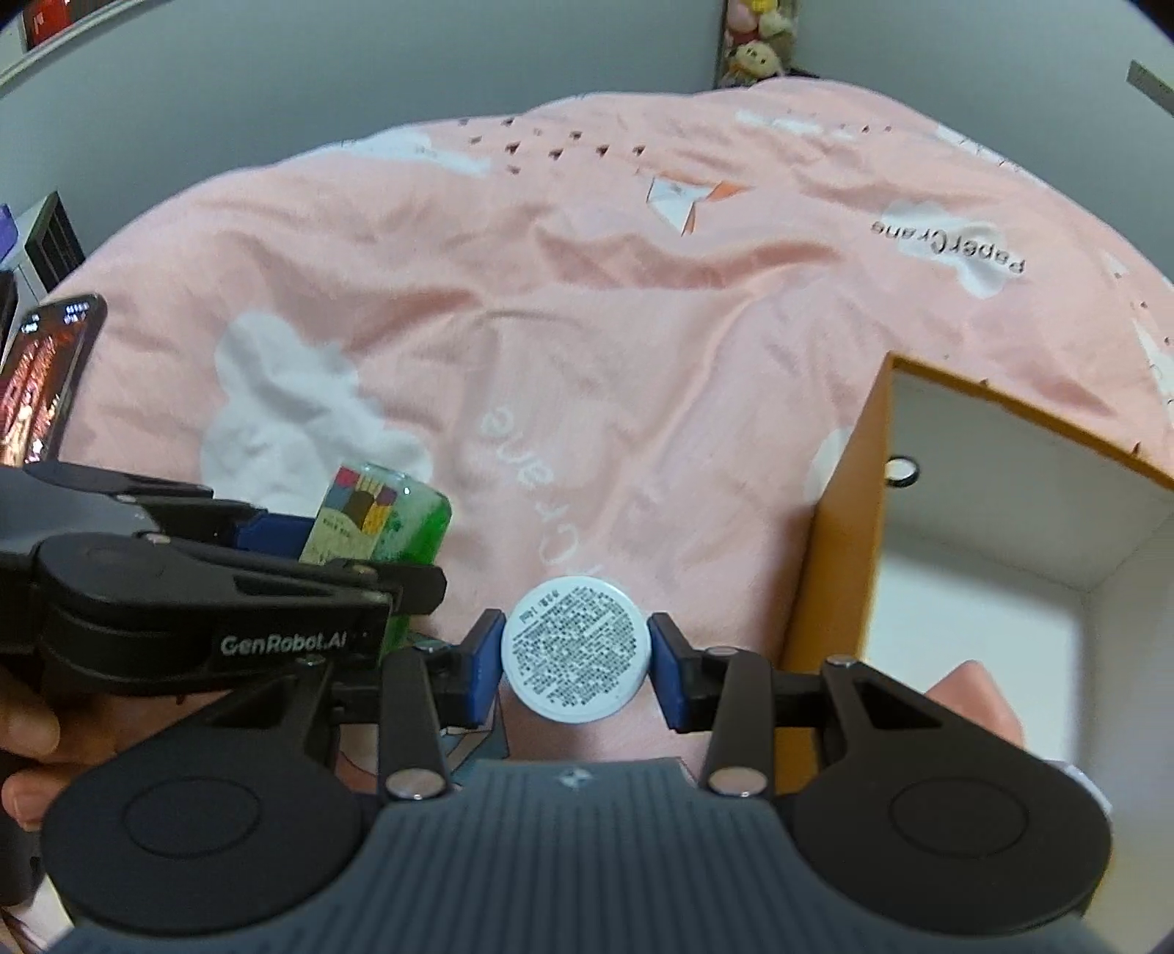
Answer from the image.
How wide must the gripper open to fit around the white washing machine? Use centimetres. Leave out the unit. White washing machine not visible
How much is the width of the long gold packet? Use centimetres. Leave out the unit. Long gold packet not visible
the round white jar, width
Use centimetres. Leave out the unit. 3.4
